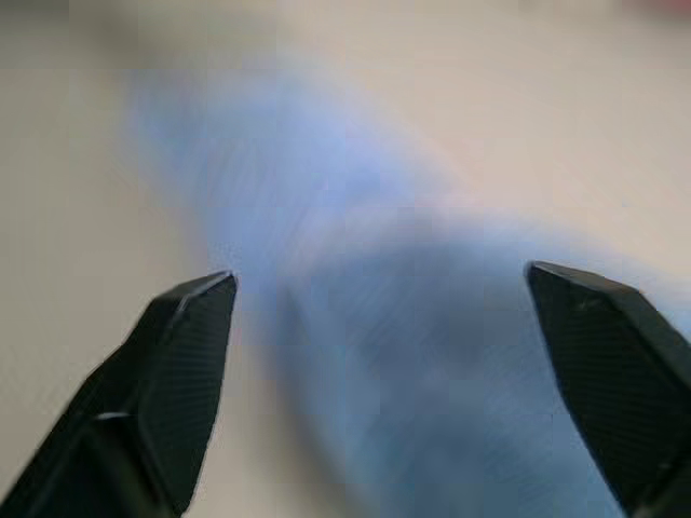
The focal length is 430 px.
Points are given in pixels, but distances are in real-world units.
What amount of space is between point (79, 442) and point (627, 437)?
8.0cm

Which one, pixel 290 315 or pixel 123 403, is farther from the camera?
pixel 290 315

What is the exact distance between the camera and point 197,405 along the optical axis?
7.5 centimetres

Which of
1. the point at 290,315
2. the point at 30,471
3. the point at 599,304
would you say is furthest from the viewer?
the point at 290,315

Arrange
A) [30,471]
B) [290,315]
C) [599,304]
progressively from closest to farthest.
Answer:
[30,471] < [599,304] < [290,315]

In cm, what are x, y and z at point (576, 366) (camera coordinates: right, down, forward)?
(4.5, 2.1, 8.1)

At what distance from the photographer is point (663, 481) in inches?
2.38

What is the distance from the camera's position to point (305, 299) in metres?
0.159

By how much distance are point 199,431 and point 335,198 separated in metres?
0.137

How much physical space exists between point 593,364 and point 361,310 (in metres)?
0.089

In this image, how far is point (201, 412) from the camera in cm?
7.6

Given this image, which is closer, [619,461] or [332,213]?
[619,461]

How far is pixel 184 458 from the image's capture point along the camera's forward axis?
6.8cm

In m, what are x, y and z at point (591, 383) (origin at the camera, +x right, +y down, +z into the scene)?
(0.045, 0.023, 0.076)

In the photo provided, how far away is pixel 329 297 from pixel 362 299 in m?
0.012

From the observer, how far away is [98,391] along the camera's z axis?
0.059 m

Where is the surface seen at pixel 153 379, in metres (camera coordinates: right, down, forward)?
(-0.027, 0.017, 0.061)

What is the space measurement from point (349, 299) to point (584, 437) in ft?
0.305

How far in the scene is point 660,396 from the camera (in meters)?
0.060

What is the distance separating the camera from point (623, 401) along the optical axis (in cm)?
6.8

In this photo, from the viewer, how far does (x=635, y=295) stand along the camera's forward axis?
7.3cm

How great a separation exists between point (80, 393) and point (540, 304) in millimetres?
91

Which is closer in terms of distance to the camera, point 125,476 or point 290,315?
point 125,476
